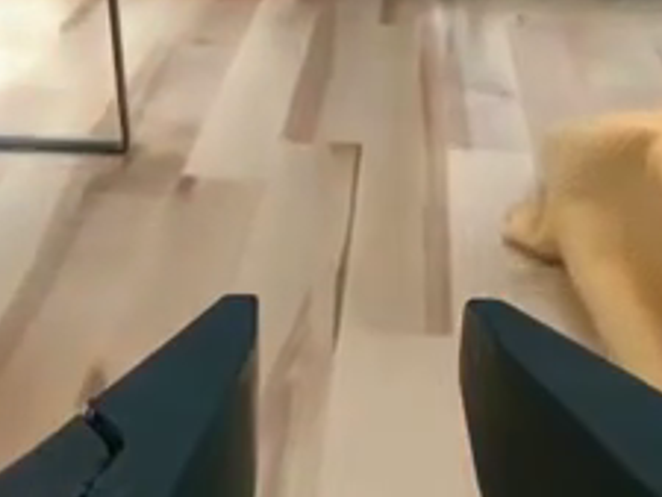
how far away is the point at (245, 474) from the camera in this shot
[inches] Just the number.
3.7
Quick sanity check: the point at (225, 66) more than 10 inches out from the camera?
yes
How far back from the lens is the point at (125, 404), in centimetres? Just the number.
7.7
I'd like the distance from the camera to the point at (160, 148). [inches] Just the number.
20.1
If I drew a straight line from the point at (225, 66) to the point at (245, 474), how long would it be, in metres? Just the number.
0.532
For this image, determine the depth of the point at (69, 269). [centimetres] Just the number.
41.7
